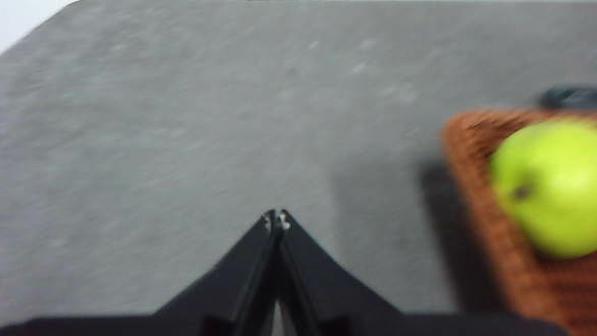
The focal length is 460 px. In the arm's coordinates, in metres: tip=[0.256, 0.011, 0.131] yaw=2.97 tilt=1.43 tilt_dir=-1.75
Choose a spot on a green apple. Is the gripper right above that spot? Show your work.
Green apple: pixel (543, 167)
Spot straight below the gripper: below the image
Error right in the image ≈ 0.137 m
Error up in the image ≈ 0.097 m
Image right, in the arm's axes = (cos(yaw), sin(yaw)) = (cos(2.97), sin(2.97)) = (-0.985, 0.171)
Image up, in the arm's axes = (-sin(yaw), cos(yaw)) = (-0.171, -0.985)
Move = error right · image right + error up · image up = 0.137 · (-0.985, 0.171) + 0.097 · (-0.171, -0.985) = (-0.152, -0.072) m
New position = tip + move = (0.256, 0.011) + (-0.152, -0.072) = (0.104, -0.061) m
Length of the move = √((-0.152)² + (-0.072)²) = 0.168 m
Lined up (within 0.02 m)? 0.168 ≥ 0.02, so no
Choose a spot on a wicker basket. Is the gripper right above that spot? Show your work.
Wicker basket: pixel (554, 290)
Spot straight below the gripper: below the image
Error right in the image ≈ 0.151 m
Error up in the image ≈ 0.073 m
Image right, in the arm's axes = (cos(yaw), sin(yaw)) = (cos(2.97), sin(2.97)) = (-0.985, 0.171)
Image up, in the arm's axes = (-sin(yaw), cos(yaw)) = (-0.171, -0.985)
Move = error right · image right + error up · image up = 0.151 · (-0.985, 0.171) + 0.073 · (-0.171, -0.985) = (-0.161, -0.046) m
New position = tip + move = (0.256, 0.011) + (-0.161, -0.046) = (0.095, -0.035) m
Length of the move = √((-0.161)² + (-0.046)²) = 0.167 m
Lined up (within 0.02 m)? 0.167 ≥ 0.02, so no
